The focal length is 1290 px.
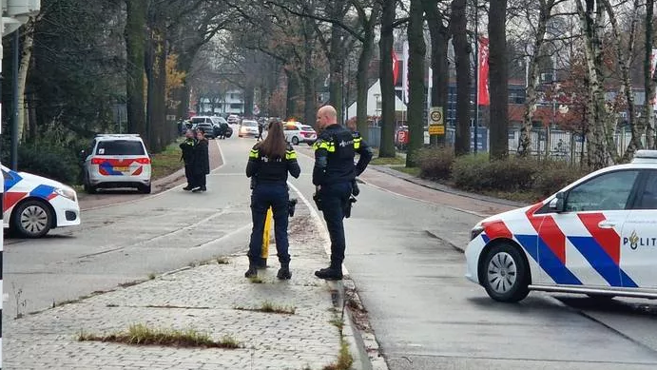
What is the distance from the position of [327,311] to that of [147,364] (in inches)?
129

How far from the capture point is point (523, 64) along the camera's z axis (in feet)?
252

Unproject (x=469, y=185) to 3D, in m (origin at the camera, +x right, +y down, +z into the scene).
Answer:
(4.31, 0.03, 39.43)

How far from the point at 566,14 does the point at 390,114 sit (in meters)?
25.0

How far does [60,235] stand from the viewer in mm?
22728

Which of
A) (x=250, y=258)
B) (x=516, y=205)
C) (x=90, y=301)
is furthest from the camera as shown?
(x=516, y=205)

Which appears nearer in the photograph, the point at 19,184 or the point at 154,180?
the point at 19,184

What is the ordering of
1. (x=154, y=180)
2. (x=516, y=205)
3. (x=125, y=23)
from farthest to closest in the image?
(x=125, y=23), (x=154, y=180), (x=516, y=205)

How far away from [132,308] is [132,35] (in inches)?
1435

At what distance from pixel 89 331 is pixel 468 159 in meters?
30.9

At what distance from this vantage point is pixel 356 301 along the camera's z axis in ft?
45.0

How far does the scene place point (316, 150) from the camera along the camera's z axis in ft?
49.6

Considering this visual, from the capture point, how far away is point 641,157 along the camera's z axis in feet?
44.8

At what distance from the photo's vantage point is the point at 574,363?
10185mm

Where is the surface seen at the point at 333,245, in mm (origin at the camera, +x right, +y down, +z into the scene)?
(56, 696, 14800)

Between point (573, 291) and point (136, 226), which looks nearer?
point (573, 291)

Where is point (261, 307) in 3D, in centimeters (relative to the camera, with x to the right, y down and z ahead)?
(-62, 114, 1205)

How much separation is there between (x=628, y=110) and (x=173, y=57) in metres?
50.8

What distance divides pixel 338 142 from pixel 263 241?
148 cm

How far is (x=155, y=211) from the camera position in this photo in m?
29.9

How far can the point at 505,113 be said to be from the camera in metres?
40.8

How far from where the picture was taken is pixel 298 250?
19255mm

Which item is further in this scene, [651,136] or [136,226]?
[651,136]
